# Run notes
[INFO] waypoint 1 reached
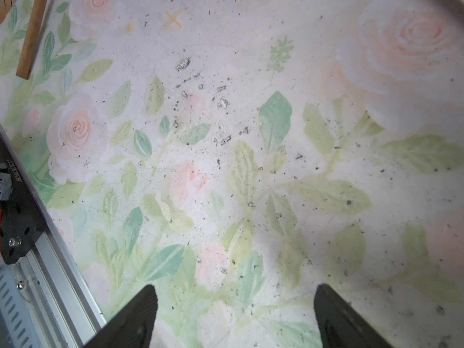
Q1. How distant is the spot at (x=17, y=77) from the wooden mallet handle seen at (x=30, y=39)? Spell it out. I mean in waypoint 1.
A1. six centimetres

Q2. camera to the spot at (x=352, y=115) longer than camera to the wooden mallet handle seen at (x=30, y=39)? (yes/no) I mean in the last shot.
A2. no

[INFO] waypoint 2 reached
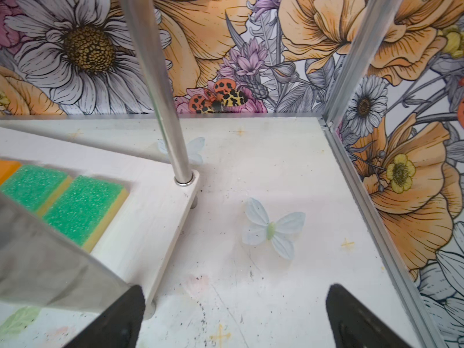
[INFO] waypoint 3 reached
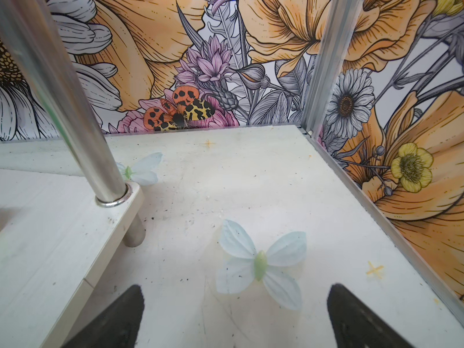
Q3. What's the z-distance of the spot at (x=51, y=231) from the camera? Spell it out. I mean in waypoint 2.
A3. ten centimetres

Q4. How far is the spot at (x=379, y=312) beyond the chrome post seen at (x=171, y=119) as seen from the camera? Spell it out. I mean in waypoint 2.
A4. four centimetres

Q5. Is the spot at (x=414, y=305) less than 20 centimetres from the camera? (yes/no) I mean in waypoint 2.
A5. no

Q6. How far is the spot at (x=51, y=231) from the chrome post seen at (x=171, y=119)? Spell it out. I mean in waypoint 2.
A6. fourteen centimetres

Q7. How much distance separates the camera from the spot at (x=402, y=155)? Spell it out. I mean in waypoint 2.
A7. thirty-four centimetres

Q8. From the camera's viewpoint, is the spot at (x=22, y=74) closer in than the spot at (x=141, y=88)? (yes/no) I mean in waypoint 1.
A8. no

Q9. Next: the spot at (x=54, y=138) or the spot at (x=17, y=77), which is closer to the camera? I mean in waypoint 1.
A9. the spot at (x=54, y=138)

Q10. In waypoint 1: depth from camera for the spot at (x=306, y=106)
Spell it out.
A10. eighteen centimetres

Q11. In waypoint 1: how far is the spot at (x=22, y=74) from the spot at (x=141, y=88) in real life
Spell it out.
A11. twenty-two centimetres

